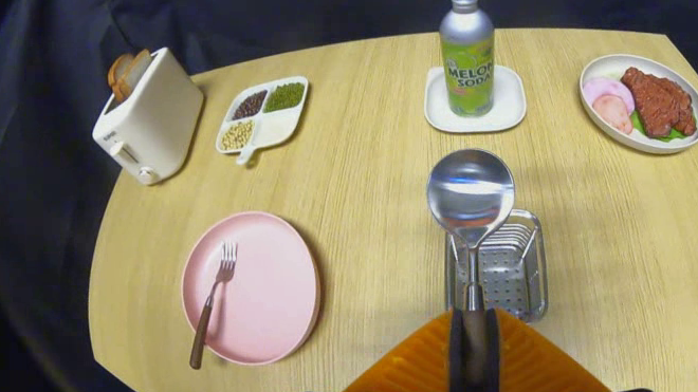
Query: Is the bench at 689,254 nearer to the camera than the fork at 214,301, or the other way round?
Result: The bench is the nearer one.
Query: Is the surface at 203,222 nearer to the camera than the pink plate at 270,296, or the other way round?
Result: The pink plate at 270,296 is the nearer one.
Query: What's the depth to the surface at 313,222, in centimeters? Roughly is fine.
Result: That's 42 cm.
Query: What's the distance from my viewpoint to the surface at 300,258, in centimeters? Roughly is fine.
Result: It's about 38 cm away.
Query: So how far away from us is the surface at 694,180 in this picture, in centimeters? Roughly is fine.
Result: I'd say 25 cm.
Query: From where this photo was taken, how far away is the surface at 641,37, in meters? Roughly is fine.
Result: It's about 0.39 m away.
